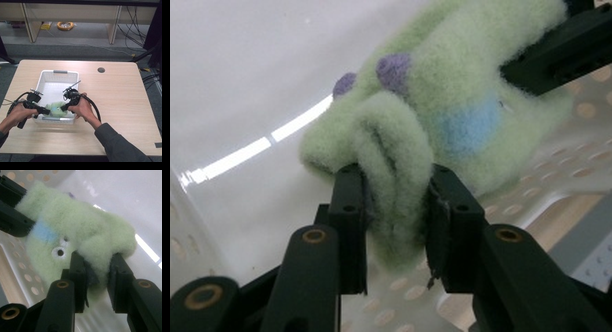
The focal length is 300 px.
Who's farther from the camera here, pixel (554, 278) or the toy near (442, 89)? The toy near (442, 89)
What is the range offset of pixel (372, 31) behind pixel (272, 208)? Approximately 3.6 cm
Depth of pixel (289, 82) from the viewer? Approximately 15.3 cm
